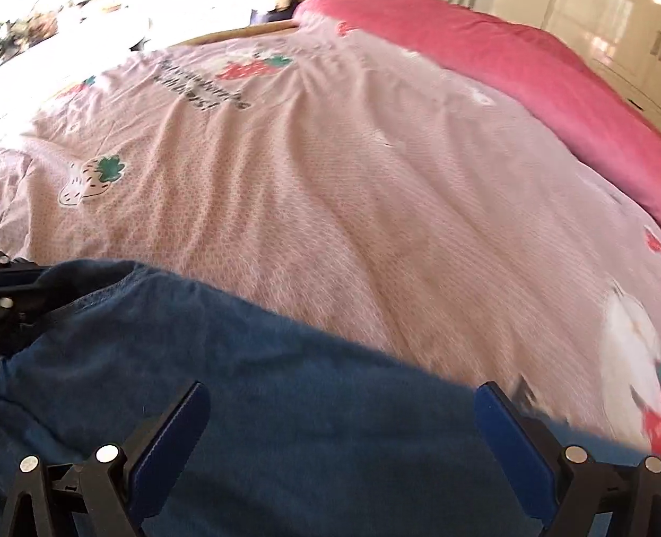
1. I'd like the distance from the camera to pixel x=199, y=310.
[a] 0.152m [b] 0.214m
a
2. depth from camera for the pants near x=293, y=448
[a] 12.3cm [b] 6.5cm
a
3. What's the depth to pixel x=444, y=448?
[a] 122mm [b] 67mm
a
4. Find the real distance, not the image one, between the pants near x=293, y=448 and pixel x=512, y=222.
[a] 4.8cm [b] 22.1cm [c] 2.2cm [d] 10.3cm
b
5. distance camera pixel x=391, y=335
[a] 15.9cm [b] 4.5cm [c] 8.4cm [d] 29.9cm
a
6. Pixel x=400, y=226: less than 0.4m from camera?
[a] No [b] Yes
b
